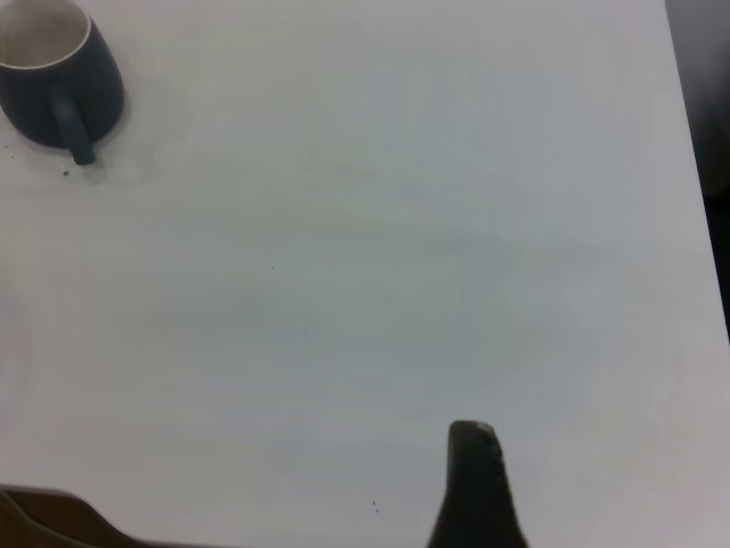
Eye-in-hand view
**Question:** quick check: the spot at pixel (375, 531) or the spot at pixel (142, 89) closer to cam?
**Answer:** The closer one is the spot at pixel (375, 531).

**Question:** Tell me how far into the scene the spot at pixel (557, 430) sits, measured from the camera.
**Answer:** 47.1 cm.

**Question:** From the camera's point of view, is the spot at pixel (305, 282) or the spot at pixel (39, 510) farther away?
**Answer:** The spot at pixel (305, 282), by depth.

**Question:** what is distance between the spot at pixel (32, 437) and the spot at pixel (305, 282)
**Answer:** 20.8 cm

**Question:** What is the depth value of the spot at pixel (699, 402)?
**Answer:** The spot at pixel (699, 402) sits about 48.4 cm away.

**Question:** Give me the depth of the spot at pixel (32, 437).
**Answer:** I'd estimate 45.6 cm.

